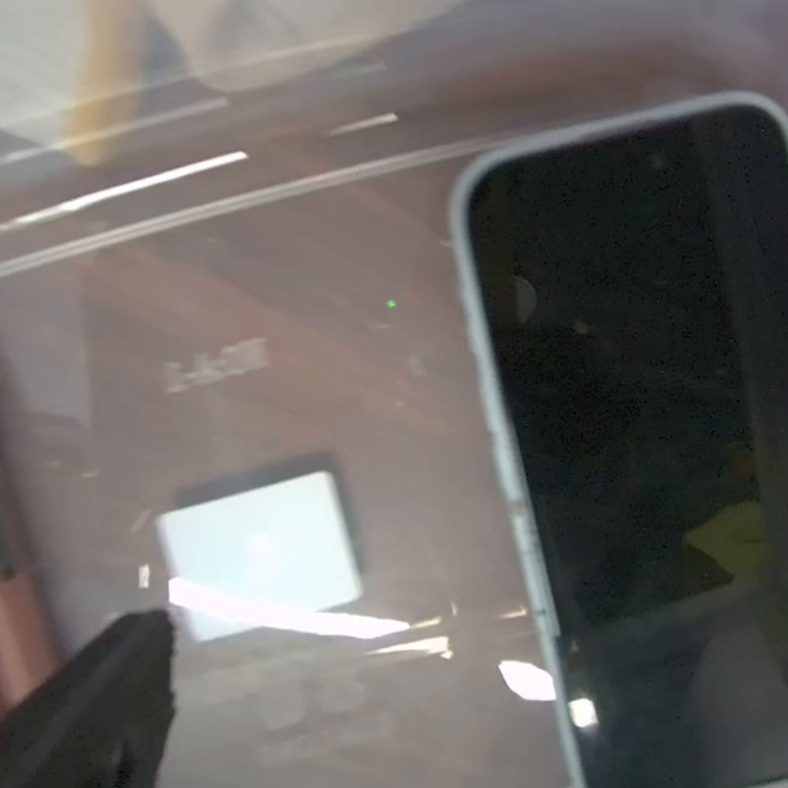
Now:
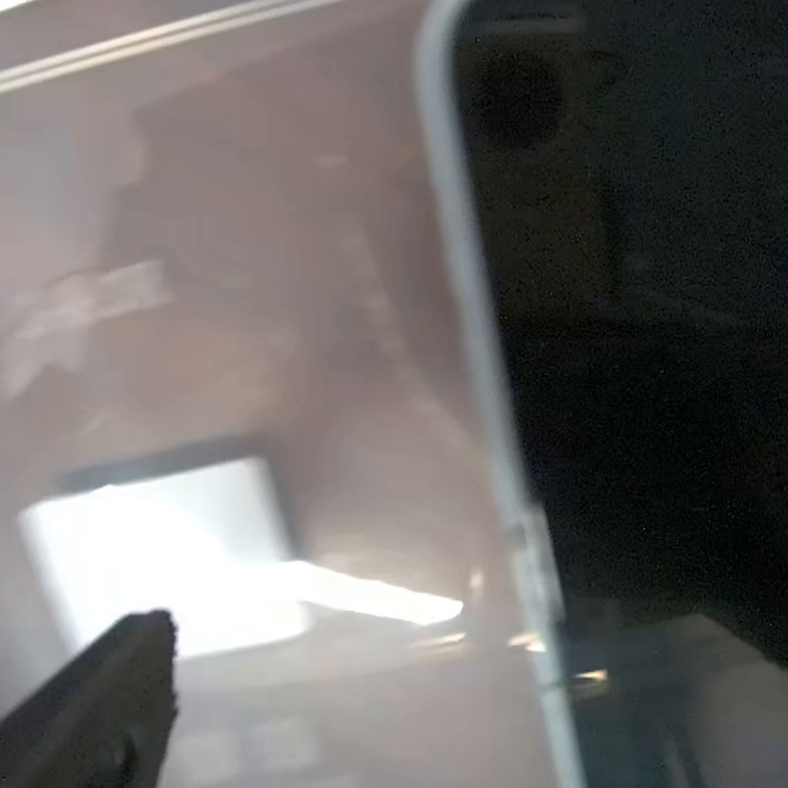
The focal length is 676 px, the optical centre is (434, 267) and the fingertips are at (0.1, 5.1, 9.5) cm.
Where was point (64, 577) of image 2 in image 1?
[183, 567]
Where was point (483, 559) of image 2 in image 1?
[481, 540]
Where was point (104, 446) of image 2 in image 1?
[215, 469]
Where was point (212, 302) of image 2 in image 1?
[299, 366]
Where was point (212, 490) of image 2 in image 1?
[292, 497]
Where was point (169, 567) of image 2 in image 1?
[259, 555]
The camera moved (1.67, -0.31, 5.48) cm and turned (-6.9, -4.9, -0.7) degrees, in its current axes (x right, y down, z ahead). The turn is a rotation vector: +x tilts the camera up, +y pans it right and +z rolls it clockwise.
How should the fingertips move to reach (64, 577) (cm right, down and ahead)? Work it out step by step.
Same point in image 1: (183, 567)
Lens distortion: small
Corrected for the turn = (183, 567) rotated by (6.9, 4.9, 0.7) degrees = (253, 465)
Disparity in x = 253 - 64 = 189 px
Pixels from centre = 253 - 434 = -181 px
Depth = (focal length * move right - pixels from centre * move ahead) / disparity = (676 * 1.67 - (-181) * 5.48) / 189 = (1128.92 - (-991.88)) / 189 = 2120.8 / 189 = 11.2 cm
Right of the camera: about -6.2 cm
Down from the camera: about 4.8 cm
Offset = (right, down, depth) - fingertips = (-6.2, 4.8, 11.2) - (0.1, 5.1, 9.5) = (-6.3, -0.3, 1.7) cm
Between the fingers? no
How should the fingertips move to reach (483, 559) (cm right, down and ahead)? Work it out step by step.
Same point in image 1: (481, 540)
Lens distortion: small
Corrected for the turn = (481, 540) rotated by (6.9, 4.9, 0.7) degrees = (534, 452)
Disparity in y = 452 - 559 = -107 px
Pixels from centre = 452 - 267 = 185 px
Depth = (focal length * move down - pixels from centre * move ahead) / disparity = (676 * (-0.31) - 185 * 5.48) / (-107) = (-209.56 - 1013.8) / (-107) = -1223.36 / (-107) = 11.4 cm
Right of the camera: about 0.8 cm
Down from the camera: about 4.6 cm
Offset = (right, down, depth) - fingertips = (0.8, 4.6, 11.4) - (0.1, 5.1, 9.5) = (0.7, -0.5, 1.9) cm
Between the fingers? no
